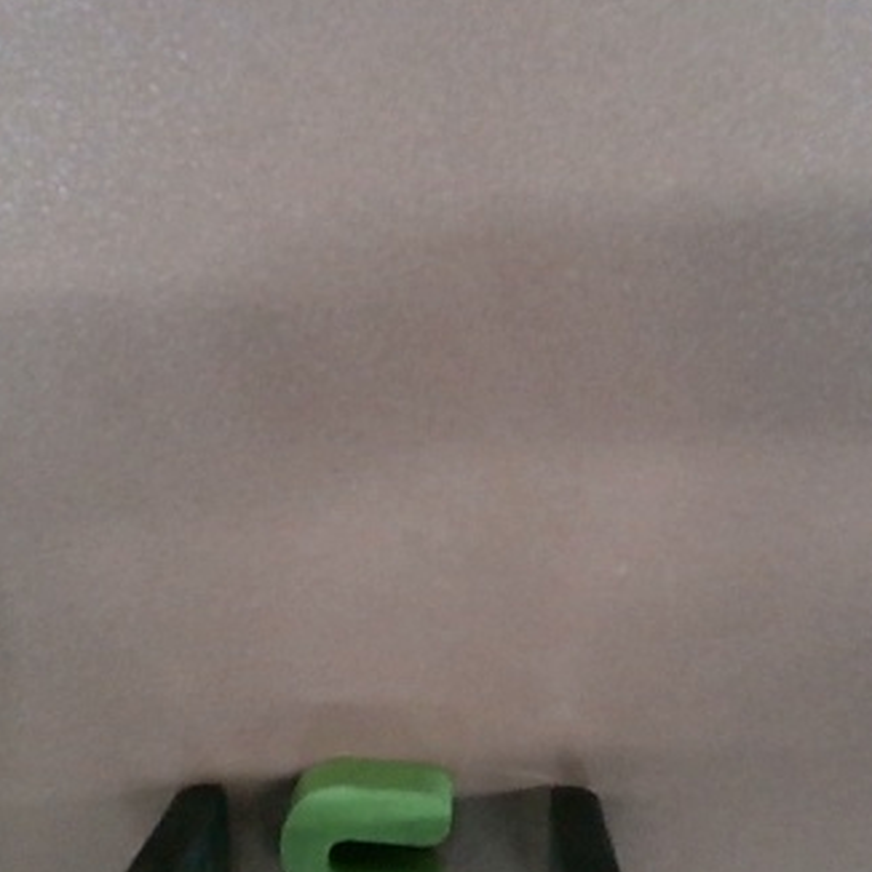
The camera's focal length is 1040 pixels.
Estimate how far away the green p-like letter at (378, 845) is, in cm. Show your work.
Physical span ≈ 2.3 cm
Edges: (281, 837), (433, 850)
Apparent span = sqrt((433 - 281)^2 + (850 - 837)^2) = 153 px
Distance from the camera = focal length * physical span / apparent span = 1040 * 2.3 / 153 = 15.6 cm
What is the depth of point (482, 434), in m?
0.139
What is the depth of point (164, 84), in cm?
12.8
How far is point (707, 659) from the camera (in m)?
0.147
